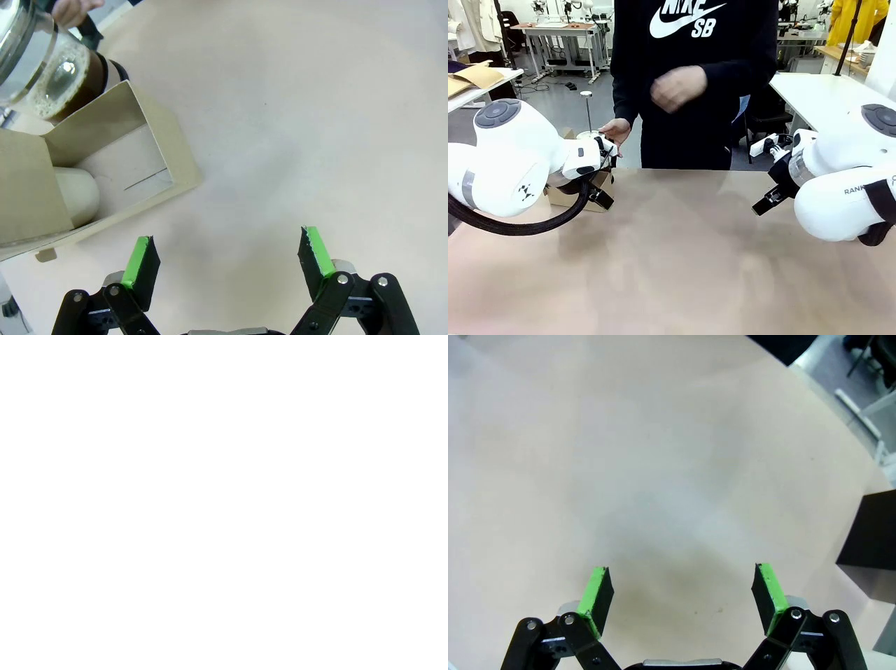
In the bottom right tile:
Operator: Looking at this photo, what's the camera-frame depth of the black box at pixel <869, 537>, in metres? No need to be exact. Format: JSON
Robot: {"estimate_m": 0.24}
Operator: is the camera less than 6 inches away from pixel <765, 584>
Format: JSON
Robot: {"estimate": true}
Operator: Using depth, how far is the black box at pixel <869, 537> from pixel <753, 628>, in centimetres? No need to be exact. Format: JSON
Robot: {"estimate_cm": 18}
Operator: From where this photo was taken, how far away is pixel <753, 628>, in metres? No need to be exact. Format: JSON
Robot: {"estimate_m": 0.26}
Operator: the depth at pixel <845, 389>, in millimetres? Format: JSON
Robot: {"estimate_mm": 1332}
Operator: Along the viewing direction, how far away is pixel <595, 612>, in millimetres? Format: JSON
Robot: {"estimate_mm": 102}
